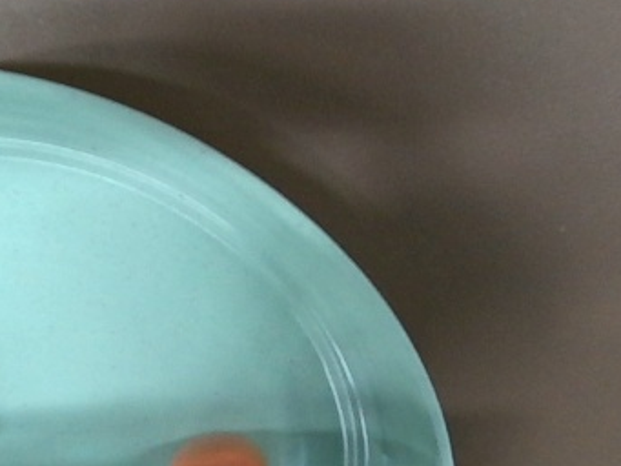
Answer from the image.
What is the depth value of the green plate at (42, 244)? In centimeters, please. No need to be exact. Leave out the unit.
14

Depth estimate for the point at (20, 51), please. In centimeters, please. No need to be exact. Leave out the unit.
14

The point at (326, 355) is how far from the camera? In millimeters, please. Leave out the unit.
152

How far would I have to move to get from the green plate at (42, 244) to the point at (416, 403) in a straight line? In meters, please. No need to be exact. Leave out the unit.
0.08

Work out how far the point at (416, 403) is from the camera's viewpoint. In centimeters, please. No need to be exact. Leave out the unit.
15

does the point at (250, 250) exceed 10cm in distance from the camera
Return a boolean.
True

